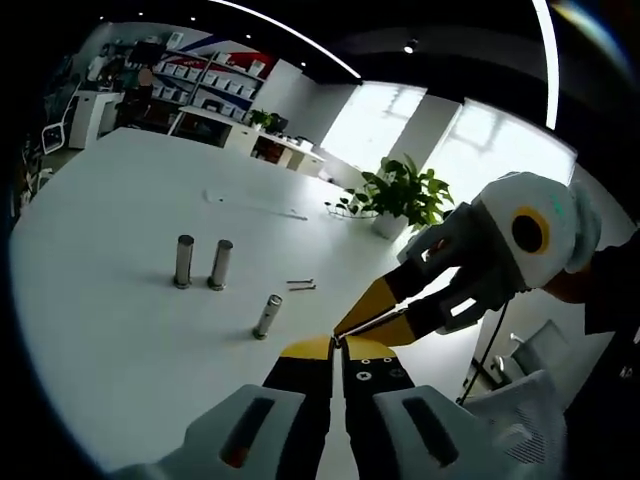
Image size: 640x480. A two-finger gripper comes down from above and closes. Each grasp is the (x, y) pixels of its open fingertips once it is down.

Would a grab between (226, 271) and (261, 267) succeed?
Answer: No

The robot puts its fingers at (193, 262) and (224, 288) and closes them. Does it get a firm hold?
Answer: No

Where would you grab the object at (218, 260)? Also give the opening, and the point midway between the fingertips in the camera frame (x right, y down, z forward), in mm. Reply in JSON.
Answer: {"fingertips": [[204, 260], [235, 269]], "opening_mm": 41, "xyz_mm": [-136, 26, 230]}

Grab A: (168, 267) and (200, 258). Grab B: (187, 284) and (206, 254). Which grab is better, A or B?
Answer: A

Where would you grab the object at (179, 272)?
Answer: [[167, 258], [199, 263]]

